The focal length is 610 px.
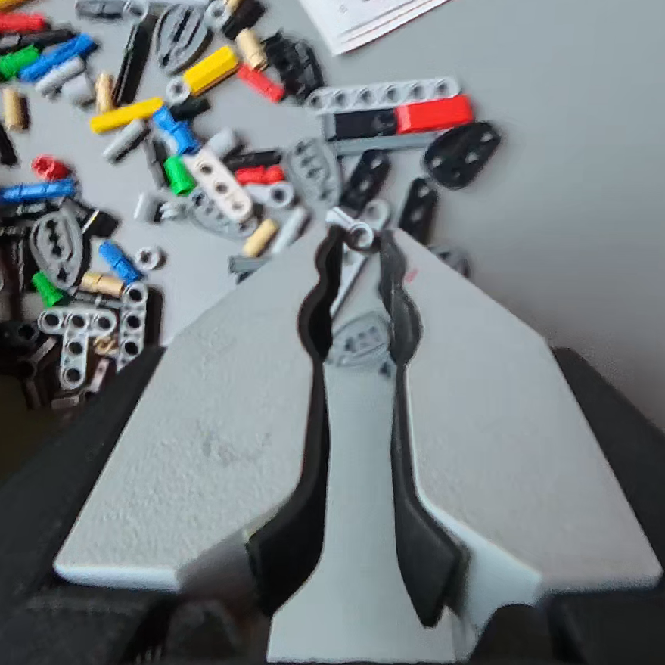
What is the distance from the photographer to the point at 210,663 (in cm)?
5.9

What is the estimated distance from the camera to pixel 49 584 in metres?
0.07

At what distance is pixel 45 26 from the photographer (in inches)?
7.53

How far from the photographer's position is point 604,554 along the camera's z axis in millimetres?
66

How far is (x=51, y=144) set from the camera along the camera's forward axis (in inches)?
7.68

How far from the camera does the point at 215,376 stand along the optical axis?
9.2 cm

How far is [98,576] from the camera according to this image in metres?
0.07

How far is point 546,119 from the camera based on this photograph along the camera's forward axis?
18.6cm

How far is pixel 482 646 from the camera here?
2.37 inches
